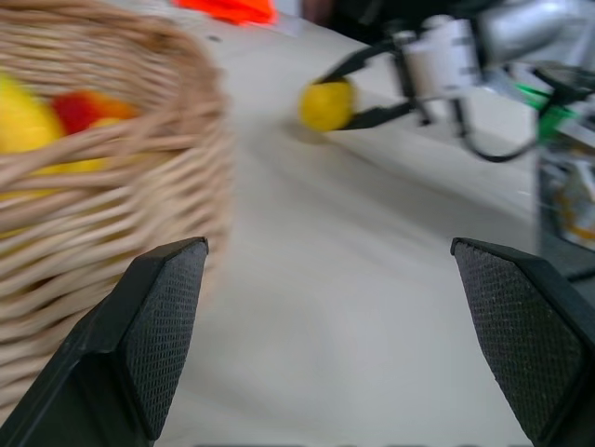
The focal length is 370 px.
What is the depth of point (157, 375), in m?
0.070
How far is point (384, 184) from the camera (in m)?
0.317
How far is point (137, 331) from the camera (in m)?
0.063
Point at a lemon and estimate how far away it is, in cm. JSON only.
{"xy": [327, 106], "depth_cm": 31.9}
